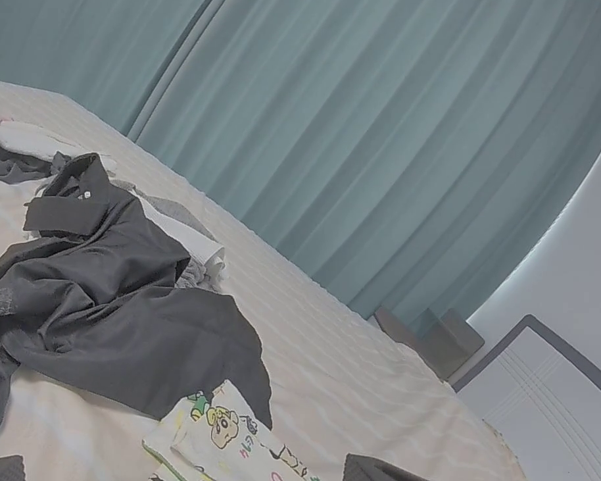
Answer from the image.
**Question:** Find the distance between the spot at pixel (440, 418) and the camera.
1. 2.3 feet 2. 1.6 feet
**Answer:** 1

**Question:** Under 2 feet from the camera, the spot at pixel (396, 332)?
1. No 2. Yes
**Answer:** 1

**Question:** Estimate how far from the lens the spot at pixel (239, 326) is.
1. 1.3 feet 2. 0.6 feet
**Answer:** 1

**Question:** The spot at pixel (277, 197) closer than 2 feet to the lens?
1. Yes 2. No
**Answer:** 2

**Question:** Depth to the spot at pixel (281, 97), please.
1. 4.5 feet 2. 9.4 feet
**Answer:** 1

